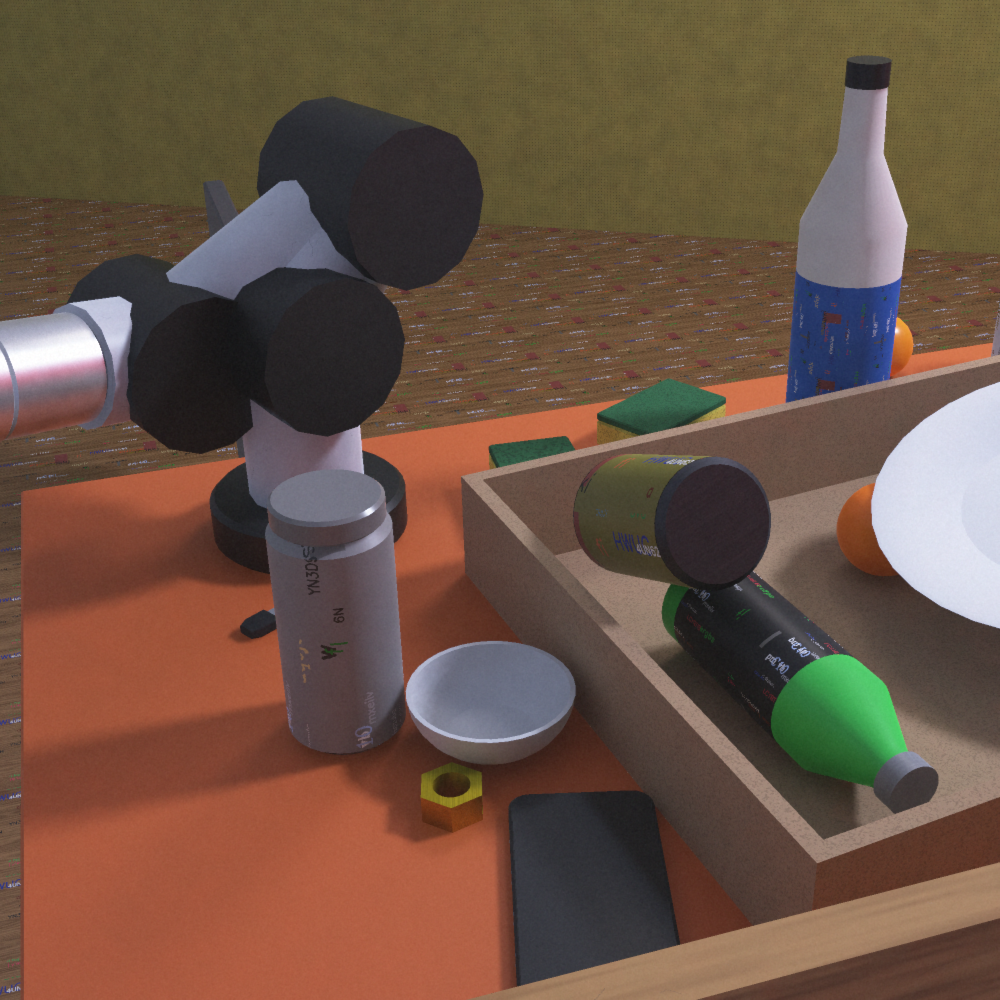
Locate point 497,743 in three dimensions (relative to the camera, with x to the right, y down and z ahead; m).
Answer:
(-0.001, 0.129, 0.739)

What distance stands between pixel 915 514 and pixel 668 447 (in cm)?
17.4

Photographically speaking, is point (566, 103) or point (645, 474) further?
point (566, 103)

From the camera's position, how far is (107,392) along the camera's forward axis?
0.880 metres

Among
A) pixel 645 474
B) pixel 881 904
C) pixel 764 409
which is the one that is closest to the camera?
pixel 881 904

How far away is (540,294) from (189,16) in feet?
4.683

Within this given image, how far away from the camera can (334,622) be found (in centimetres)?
73.5

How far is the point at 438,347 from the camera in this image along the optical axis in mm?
3282

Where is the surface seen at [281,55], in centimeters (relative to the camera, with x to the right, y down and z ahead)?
(-63.5, -129.2, 404.2)

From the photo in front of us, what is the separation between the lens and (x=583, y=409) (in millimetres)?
1182

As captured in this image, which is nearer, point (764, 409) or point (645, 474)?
point (645, 474)

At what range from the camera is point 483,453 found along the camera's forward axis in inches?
43.86

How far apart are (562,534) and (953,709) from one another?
0.940 feet

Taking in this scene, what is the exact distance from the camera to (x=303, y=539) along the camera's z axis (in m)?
0.716

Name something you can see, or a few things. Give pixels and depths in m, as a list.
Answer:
- USB stick (259, 624): 0.889 m
- bowl (491, 701): 0.817 m

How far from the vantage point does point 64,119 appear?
4.331 m

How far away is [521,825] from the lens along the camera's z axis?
0.718 meters

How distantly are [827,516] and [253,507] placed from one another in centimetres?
41.0
